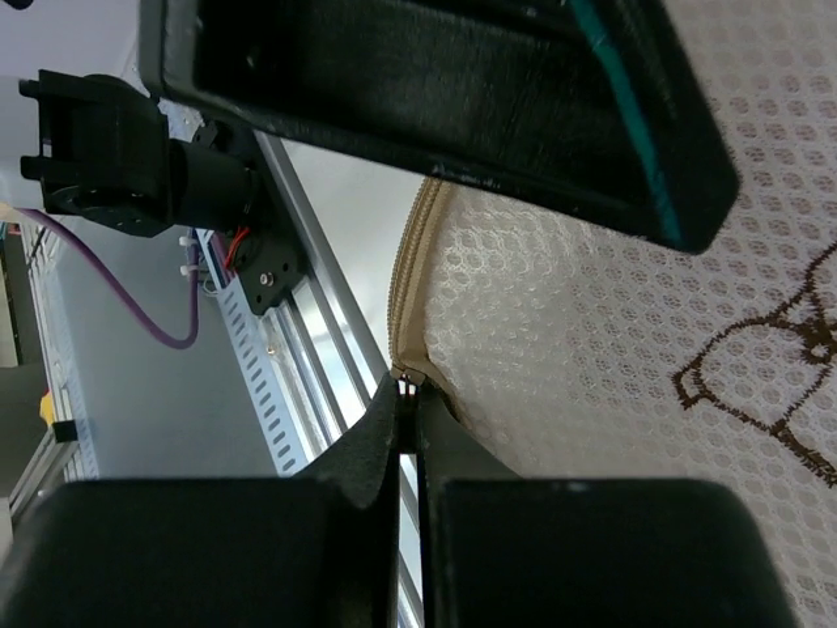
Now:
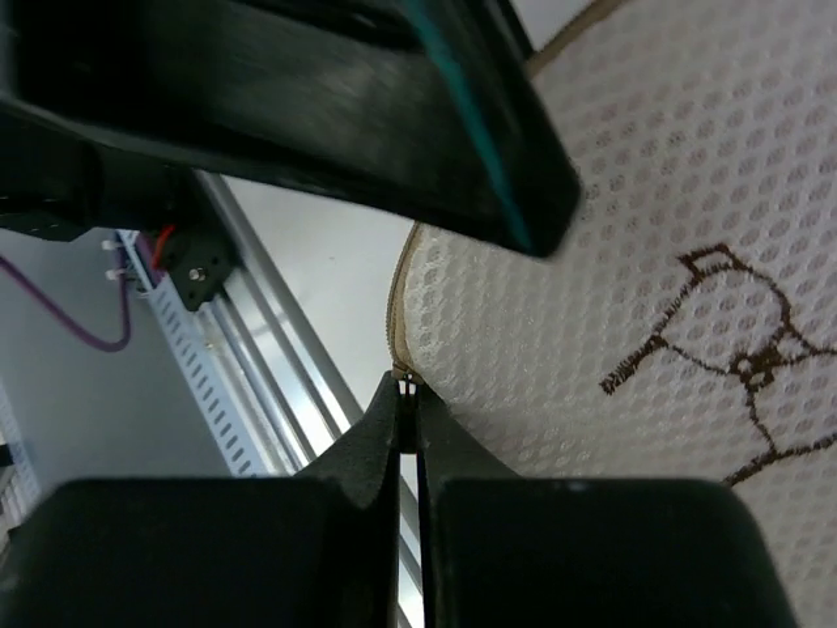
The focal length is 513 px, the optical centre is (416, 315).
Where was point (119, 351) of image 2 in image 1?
[185, 349]
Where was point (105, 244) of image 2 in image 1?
[181, 240]
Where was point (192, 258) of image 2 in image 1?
[263, 262]
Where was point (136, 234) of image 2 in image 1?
[211, 233]
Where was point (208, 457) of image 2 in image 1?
[258, 460]
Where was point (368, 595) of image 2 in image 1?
on the gripper
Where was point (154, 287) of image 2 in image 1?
[224, 287]
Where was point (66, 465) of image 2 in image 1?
[125, 451]
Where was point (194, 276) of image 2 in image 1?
[263, 281]
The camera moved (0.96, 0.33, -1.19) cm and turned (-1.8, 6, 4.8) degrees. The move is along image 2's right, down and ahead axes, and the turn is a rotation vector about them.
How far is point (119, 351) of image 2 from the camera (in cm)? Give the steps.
In image 1: (185, 349)
Lens distortion: small
With the camera's turn undone = (185, 349) rotated by (1.8, -6, -4.8) degrees = (121, 357)
Disparity in y = 357 - 351 = 6 px, too small to triangulate
Depth ≈ 48.3 cm
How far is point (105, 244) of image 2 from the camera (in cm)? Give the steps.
In image 1: (181, 240)
Lens distortion: small
With the camera's turn undone = (181, 240) rotated by (1.8, -6, -4.8) degrees = (105, 242)
Disparity in y = 242 - 244 = -2 px, too small to triangulate
Depth ≈ 47.9 cm
